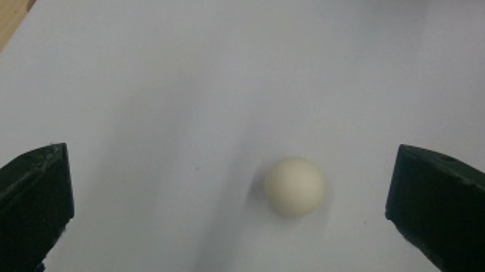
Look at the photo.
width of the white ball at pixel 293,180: 0.038 metres
